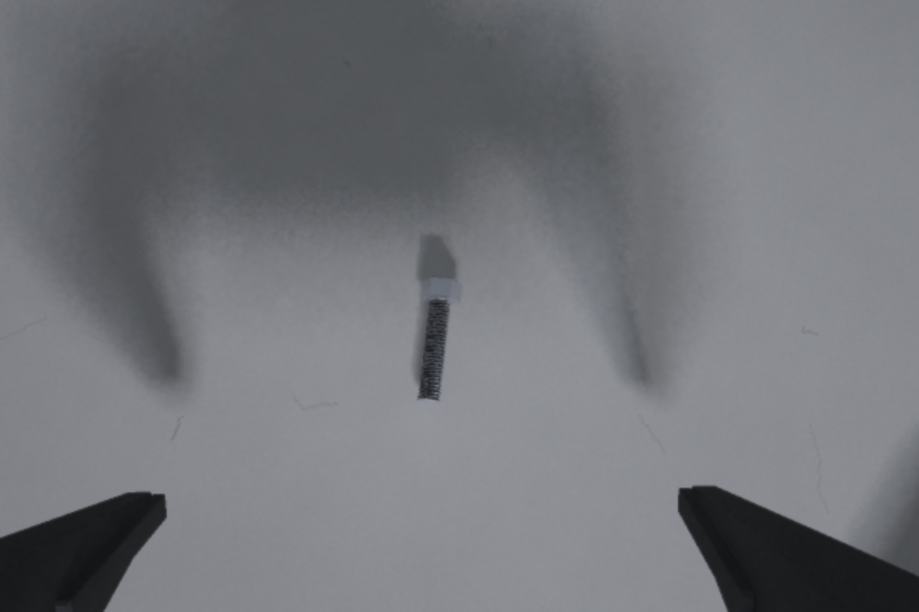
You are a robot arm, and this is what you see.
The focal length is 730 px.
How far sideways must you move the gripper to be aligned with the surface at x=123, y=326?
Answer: 69 millimeters to the left.
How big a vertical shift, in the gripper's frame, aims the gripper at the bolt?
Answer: 25 millimeters up.
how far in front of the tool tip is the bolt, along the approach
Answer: ~27 millimeters.
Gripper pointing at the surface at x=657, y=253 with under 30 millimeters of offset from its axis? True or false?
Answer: False.
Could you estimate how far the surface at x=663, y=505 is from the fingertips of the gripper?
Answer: ~51 millimeters.
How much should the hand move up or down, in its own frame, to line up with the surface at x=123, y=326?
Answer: 25 millimeters up.
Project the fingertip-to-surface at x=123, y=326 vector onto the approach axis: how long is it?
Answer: ~35 millimeters.
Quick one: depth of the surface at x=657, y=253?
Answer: ~169 millimeters.
